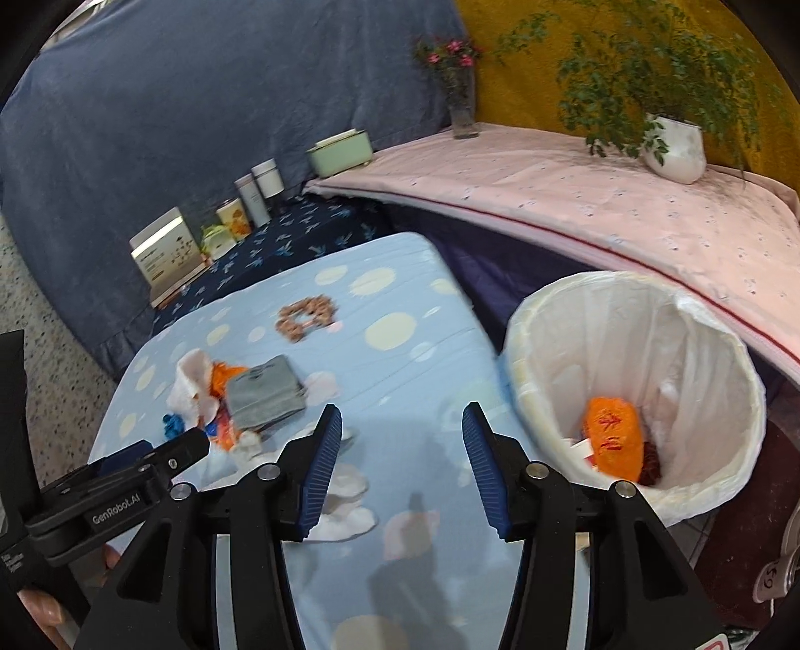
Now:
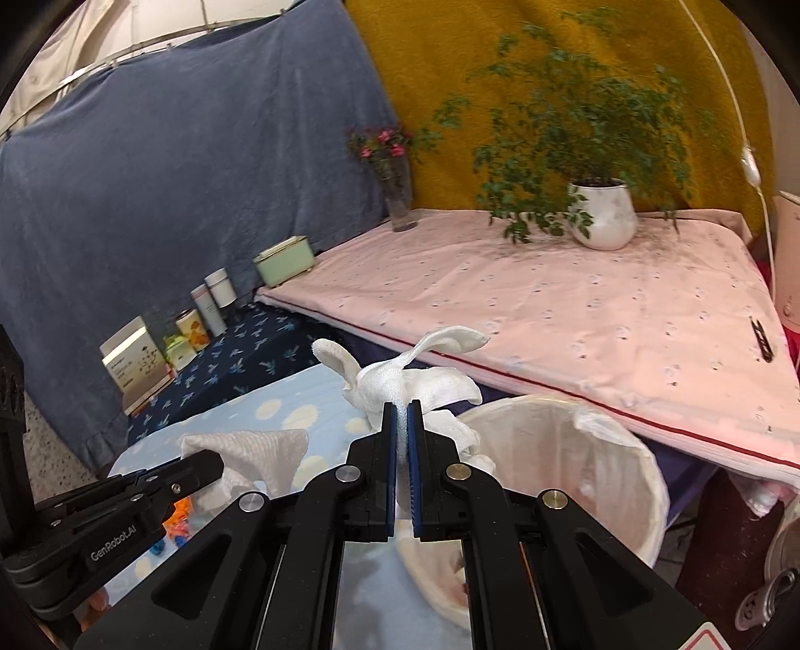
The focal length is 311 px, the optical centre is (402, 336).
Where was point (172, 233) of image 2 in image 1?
[220, 123]
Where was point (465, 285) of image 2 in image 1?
[547, 179]
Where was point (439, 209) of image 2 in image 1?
[502, 124]
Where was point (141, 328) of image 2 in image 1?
[177, 218]
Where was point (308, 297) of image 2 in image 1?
[372, 180]
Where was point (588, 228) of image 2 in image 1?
[663, 155]
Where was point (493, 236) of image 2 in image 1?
[565, 150]
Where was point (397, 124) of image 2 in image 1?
[467, 38]
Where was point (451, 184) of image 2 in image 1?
[518, 102]
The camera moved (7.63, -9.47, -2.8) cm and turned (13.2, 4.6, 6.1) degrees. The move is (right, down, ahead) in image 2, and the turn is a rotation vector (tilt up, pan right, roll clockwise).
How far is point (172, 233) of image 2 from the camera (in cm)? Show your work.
Match in image 1: (220, 123)
Lens distortion: too large to triangulate
Depth ≈ 78.6 cm
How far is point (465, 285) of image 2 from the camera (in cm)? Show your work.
Match in image 1: (547, 179)
Lens distortion: too large to triangulate
Depth ≈ 56.1 cm
